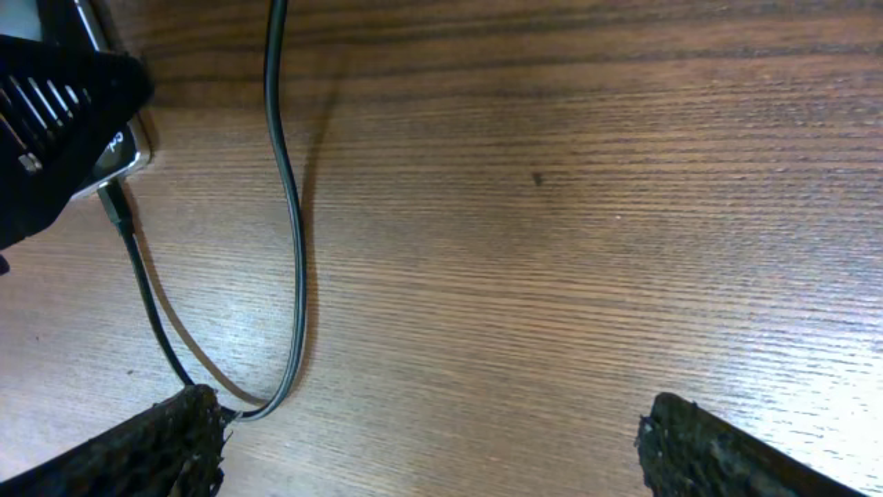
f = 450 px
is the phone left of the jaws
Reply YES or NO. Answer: YES.
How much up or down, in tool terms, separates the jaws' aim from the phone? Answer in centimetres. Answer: Roughly 8.0 centimetres up.
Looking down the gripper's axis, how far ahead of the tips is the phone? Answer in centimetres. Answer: About 14.7 centimetres along the axis.
